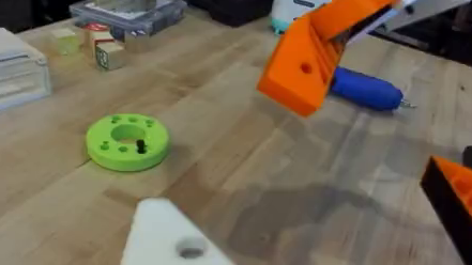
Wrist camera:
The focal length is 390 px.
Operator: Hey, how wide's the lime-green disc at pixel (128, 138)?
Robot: roughly 86 mm
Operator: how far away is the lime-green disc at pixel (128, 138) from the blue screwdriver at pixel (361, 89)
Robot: roughly 353 mm
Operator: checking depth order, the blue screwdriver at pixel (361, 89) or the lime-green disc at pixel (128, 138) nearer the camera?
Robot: the lime-green disc
